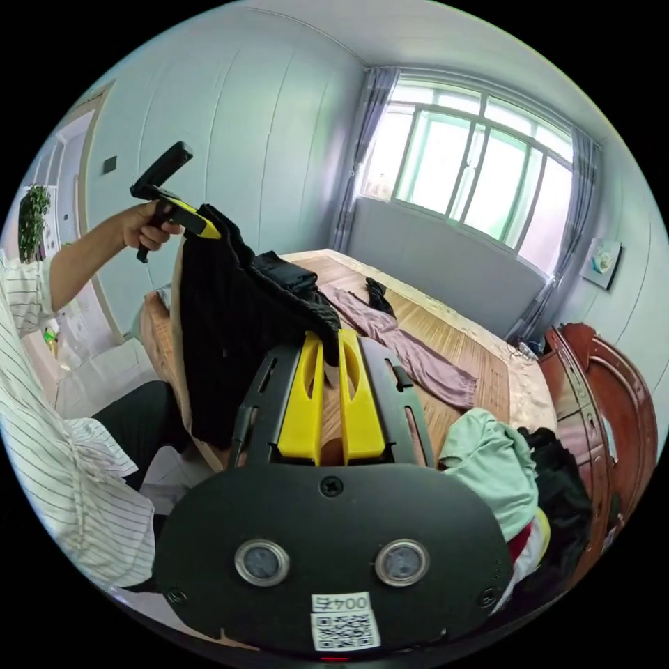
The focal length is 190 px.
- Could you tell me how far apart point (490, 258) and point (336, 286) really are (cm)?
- 199.6 cm.
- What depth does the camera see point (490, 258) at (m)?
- 1.785 m.
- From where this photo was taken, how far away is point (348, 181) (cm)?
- 228.4 cm.
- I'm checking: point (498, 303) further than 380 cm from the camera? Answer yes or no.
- No.
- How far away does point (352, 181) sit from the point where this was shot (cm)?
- 227.4 cm.
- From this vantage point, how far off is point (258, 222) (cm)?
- 192.6 cm.
